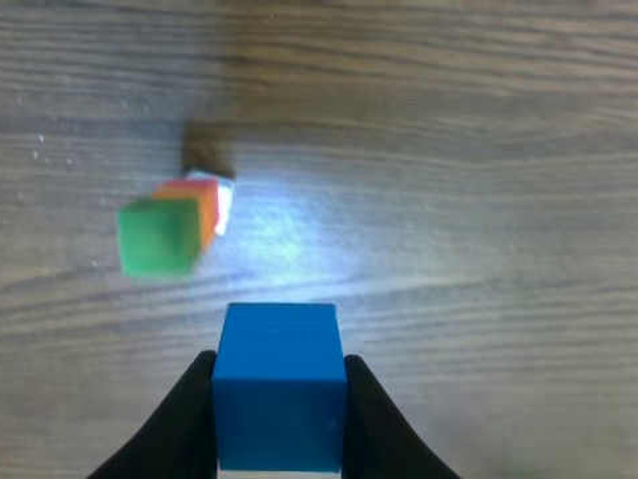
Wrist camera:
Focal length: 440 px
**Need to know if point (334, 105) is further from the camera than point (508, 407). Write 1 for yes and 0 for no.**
0

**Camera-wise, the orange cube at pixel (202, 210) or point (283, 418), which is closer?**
Point (283, 418)

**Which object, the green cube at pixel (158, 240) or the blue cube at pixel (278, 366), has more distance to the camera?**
The green cube

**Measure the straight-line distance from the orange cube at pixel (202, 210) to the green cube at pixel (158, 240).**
2.8 cm

